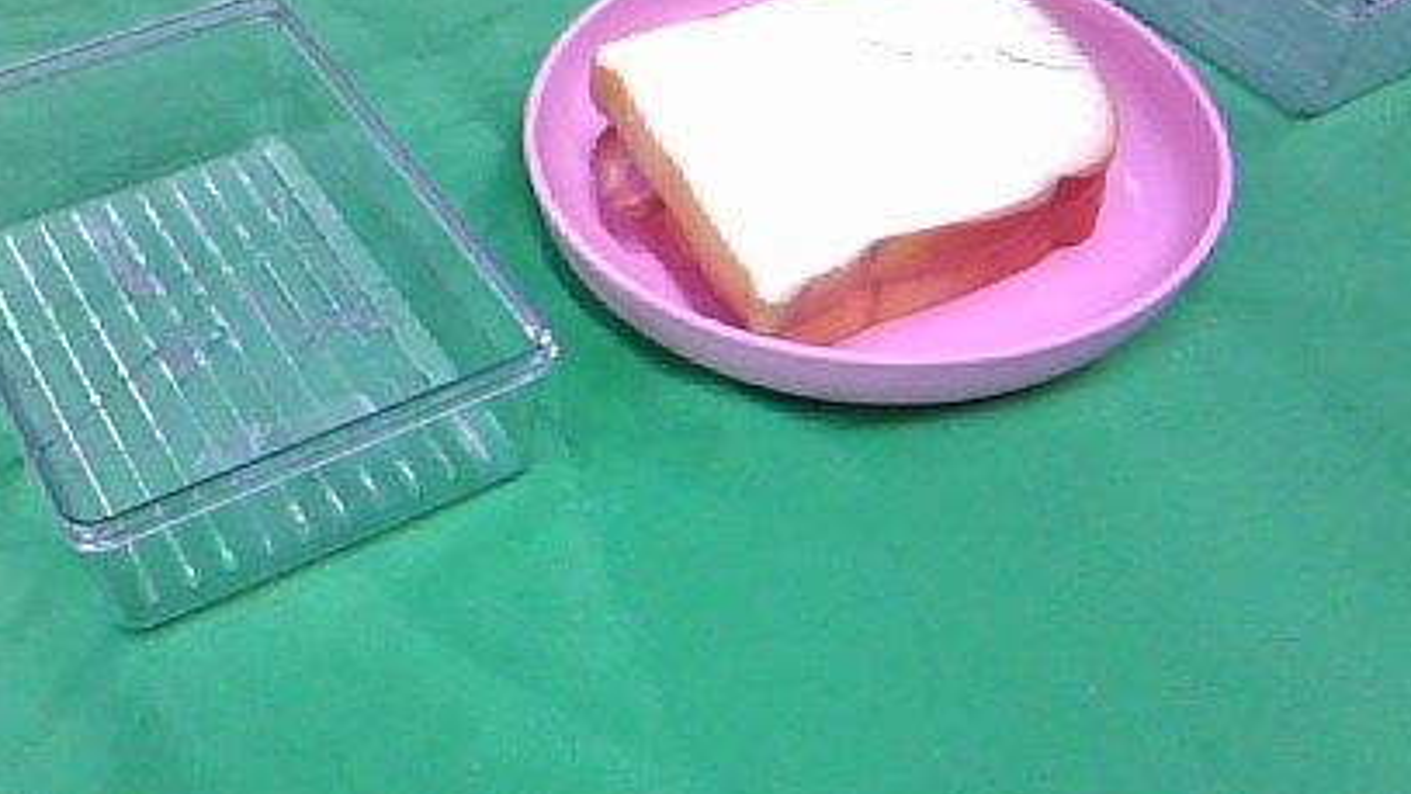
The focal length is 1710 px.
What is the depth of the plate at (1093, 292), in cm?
50.0
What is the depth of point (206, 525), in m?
0.432
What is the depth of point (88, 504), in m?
0.470
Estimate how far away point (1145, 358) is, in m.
0.500
